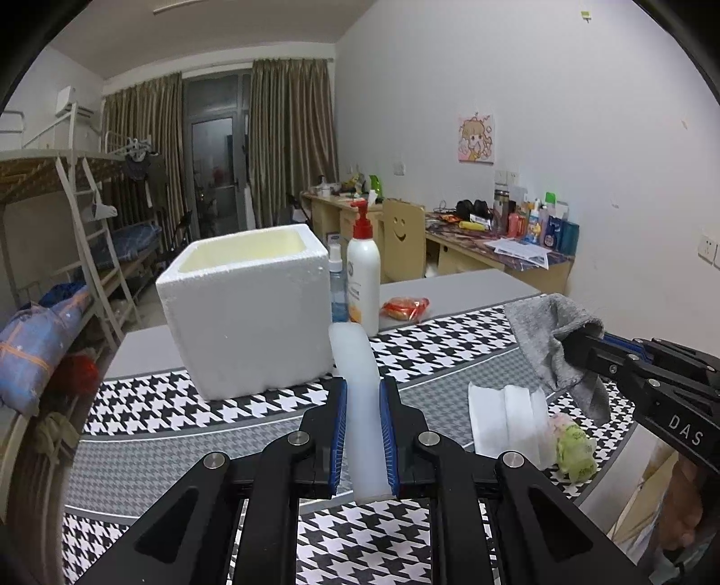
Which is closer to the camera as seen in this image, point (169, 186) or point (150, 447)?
point (150, 447)

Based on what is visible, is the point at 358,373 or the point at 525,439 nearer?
the point at 358,373

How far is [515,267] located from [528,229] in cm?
51.6

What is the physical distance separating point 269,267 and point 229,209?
377.5 cm

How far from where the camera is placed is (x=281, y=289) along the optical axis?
25.7 centimetres

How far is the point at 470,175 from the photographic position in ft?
4.807

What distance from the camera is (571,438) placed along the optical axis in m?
0.194

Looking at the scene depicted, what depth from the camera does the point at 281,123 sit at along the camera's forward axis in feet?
9.466

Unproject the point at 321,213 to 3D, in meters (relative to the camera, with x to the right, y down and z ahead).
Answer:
(-0.406, -0.990, 2.621)

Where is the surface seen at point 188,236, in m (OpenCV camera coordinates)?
(-2.247, -1.005, 2.995)

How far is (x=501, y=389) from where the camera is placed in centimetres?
31.3

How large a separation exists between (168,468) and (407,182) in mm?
2333

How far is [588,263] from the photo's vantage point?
0.912m

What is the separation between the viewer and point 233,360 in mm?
276

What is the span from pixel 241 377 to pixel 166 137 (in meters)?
3.832

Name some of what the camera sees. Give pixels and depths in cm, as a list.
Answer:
- foam box [245,311]: 25.4 cm
- tablecloth [180,428]: 24.9 cm

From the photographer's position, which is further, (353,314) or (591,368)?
(353,314)

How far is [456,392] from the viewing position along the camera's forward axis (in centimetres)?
31.5
